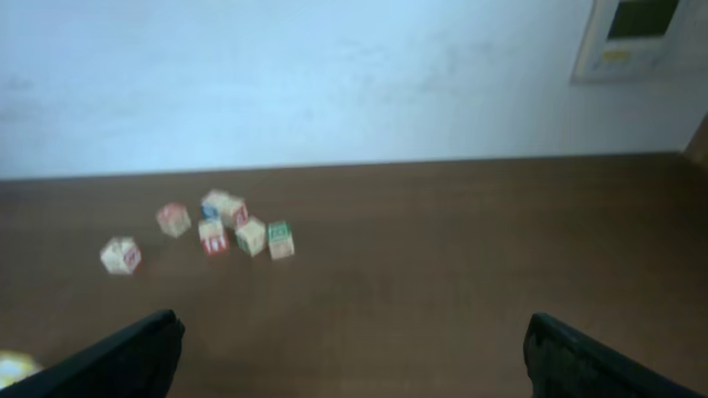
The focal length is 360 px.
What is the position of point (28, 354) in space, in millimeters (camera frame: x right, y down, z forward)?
(-338, 164, 373)

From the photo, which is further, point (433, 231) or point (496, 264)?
point (433, 231)

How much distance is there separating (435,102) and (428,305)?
335 mm

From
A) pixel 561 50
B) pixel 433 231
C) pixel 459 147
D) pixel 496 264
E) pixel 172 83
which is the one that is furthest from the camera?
pixel 459 147

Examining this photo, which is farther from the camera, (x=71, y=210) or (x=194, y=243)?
(x=71, y=210)

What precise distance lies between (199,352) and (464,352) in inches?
10.50

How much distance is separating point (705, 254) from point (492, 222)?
247 mm

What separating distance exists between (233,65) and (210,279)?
12.63 inches

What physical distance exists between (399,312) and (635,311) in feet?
0.819

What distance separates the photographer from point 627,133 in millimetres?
614

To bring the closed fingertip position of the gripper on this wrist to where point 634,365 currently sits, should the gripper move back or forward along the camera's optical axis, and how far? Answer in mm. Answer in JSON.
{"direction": "back", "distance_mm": 30}

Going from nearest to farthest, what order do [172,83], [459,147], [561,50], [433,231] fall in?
[433,231], [561,50], [172,83], [459,147]

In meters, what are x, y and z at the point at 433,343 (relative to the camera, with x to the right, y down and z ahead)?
(0.083, 0.147, 0.361)

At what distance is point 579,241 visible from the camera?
1.526ft

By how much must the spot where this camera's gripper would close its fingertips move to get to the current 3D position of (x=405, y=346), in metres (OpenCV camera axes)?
(0.055, 0.115, 0.265)

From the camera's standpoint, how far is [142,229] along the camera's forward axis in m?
0.533

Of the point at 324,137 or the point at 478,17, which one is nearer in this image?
the point at 478,17

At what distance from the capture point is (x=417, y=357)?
0.349 meters

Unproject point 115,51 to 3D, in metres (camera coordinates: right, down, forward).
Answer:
(-0.354, -0.221, 0.535)

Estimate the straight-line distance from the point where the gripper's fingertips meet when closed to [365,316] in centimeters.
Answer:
31.1

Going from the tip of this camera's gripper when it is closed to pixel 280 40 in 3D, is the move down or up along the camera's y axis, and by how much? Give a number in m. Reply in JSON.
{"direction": "up", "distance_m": 0.266}

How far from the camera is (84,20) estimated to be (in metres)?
0.510

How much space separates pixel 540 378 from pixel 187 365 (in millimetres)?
361

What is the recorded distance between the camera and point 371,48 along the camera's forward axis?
1.745 feet

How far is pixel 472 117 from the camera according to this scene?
1.963ft

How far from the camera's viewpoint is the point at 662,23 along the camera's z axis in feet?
1.630

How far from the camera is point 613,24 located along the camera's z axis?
49.7 centimetres
